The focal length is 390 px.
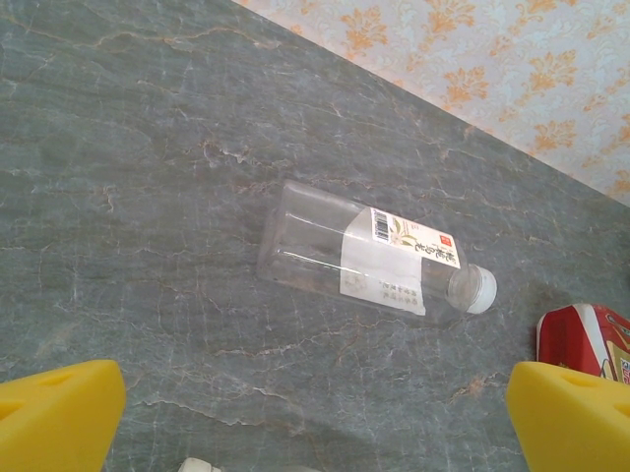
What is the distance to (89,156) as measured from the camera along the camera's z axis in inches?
11.14

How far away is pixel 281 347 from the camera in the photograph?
0.27 m

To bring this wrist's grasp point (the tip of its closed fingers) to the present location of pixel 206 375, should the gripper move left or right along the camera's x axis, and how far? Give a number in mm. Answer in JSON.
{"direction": "left", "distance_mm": 67}

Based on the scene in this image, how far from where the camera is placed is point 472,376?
31.8cm

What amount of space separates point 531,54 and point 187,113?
0.38m

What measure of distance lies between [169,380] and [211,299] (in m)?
0.06

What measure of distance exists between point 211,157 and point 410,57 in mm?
289

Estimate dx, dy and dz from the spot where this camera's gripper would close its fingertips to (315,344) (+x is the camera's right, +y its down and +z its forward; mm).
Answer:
(3, 43, 186)

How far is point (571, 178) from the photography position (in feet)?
1.78

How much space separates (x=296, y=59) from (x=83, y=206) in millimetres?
283

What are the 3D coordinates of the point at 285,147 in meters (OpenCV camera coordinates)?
(-0.023, -0.084, 0.362)

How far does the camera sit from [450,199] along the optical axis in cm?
41.7

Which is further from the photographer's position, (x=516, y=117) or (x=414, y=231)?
(x=516, y=117)

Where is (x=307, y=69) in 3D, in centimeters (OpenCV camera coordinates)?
(-0.3, -18.8, 43.2)

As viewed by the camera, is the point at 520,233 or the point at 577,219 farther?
the point at 577,219

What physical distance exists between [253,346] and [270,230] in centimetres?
8.4

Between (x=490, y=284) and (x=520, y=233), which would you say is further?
(x=520, y=233)

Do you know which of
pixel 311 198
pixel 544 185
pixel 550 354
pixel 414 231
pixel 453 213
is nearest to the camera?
pixel 311 198

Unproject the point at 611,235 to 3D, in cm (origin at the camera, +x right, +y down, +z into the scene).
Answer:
(40.2, -0.2, 51.0)

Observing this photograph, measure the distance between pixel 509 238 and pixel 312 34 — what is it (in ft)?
1.08

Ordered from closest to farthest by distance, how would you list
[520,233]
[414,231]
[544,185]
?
[414,231], [520,233], [544,185]

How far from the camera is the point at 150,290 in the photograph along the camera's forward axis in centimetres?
25.4

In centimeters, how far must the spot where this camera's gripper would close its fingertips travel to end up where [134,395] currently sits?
17.5

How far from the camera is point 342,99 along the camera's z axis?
429mm

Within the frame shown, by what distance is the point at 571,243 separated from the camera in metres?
0.47

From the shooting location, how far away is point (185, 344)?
0.810ft

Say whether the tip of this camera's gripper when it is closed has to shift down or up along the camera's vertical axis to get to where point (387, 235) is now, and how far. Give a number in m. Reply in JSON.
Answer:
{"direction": "up", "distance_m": 0.036}
